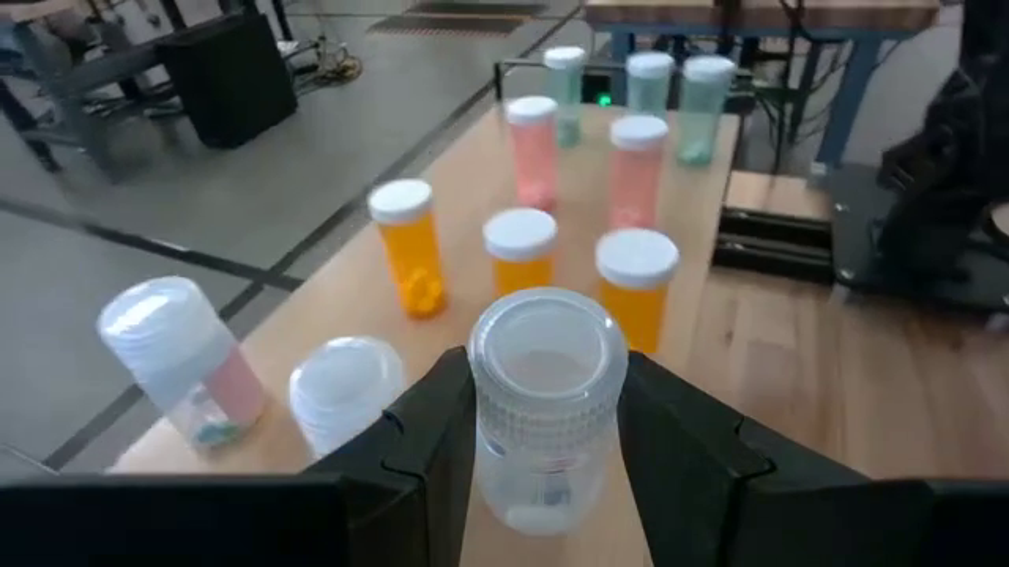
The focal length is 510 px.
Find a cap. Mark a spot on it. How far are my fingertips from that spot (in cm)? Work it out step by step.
Where the fingertips would meet: at (555, 377), depth ≈ 11.0 cm
Cap: at (543, 340), depth ≈ 10.5 cm
Ahead = object depth − fingertip depth = 10.5 − 11.0 = -0.5 cm
Right of the fingertips ≈ -0.3 cm
Down from the fingertips ≈ -0.8 cm
Straight-line distance = √(ahead² + right² + down²) = √((-0.5)² + (-0.3)² + (-0.8)²) = 1.0 cm
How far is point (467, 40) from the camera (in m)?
4.203
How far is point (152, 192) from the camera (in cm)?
261.8
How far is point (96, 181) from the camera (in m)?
2.784
